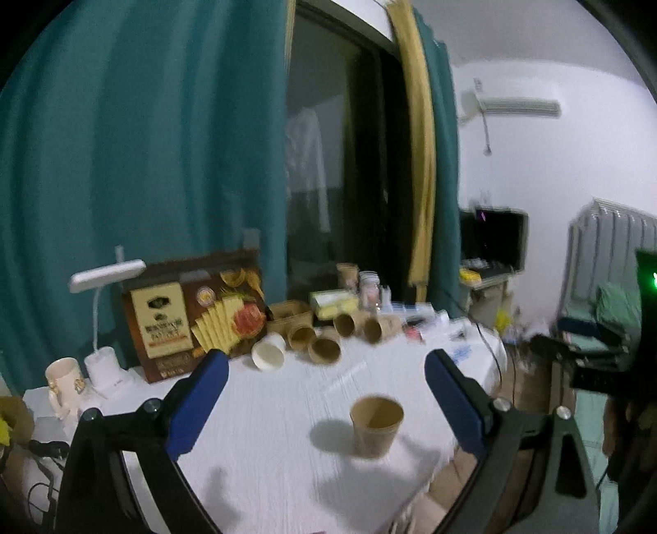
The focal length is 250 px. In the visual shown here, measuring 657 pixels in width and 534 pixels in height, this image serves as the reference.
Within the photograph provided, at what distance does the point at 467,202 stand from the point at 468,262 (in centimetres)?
67.6

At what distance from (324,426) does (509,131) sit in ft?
7.65

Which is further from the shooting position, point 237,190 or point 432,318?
point 432,318

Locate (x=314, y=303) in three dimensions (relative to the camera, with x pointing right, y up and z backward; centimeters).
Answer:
(-2.9, -6.8, -68.4)

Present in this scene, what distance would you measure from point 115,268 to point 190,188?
10.29 inches

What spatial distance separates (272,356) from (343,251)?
2.972 ft

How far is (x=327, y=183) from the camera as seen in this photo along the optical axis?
1187 mm

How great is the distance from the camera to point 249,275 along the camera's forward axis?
533 mm

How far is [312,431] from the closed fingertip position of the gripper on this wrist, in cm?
29.3

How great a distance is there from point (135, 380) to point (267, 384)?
304 millimetres

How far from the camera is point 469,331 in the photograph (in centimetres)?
58.2

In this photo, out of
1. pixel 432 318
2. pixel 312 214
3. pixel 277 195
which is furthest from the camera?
pixel 312 214

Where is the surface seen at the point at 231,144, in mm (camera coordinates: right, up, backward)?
(-207, 294, -473)

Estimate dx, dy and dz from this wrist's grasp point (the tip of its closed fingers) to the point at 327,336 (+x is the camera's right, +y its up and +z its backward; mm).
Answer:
(6, -89, -401)

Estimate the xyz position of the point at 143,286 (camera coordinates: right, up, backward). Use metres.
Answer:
(-0.338, -0.016, -0.382)

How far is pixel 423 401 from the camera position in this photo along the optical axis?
15.57 inches

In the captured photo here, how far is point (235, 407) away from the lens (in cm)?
38.1

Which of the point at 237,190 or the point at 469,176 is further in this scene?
the point at 469,176

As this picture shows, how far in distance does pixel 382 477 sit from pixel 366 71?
165.9 cm

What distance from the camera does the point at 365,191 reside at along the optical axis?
1240 millimetres

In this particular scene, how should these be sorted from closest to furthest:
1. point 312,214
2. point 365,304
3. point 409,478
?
1. point 409,478
2. point 365,304
3. point 312,214

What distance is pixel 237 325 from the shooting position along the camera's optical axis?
0.53 metres

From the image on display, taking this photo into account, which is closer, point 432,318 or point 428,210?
point 432,318

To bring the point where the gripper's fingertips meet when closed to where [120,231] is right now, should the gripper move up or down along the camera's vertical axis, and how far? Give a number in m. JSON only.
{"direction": "up", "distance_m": 0.130}

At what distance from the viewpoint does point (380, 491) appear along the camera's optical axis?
0.23 meters

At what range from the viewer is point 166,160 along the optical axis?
402mm

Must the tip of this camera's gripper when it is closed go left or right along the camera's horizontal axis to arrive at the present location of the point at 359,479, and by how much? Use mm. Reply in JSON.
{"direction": "right", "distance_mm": 45}
